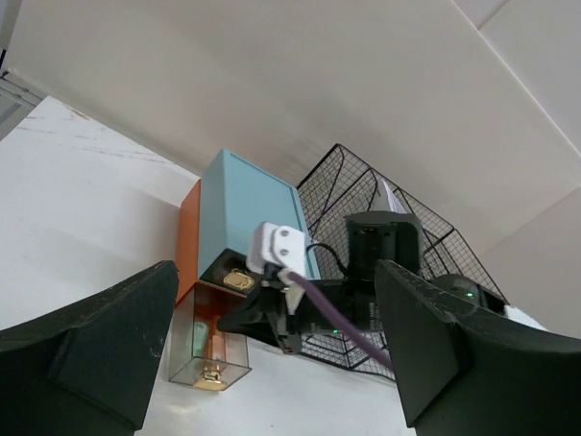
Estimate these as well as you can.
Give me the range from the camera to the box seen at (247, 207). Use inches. Depth: 21.4 in.
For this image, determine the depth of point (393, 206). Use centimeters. 64.3 cm, roughly.
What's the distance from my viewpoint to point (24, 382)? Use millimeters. It's 63 mm away.
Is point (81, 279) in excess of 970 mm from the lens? no
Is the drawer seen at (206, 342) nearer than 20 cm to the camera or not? no
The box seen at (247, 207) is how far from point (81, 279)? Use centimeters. I get 23.4 cm.
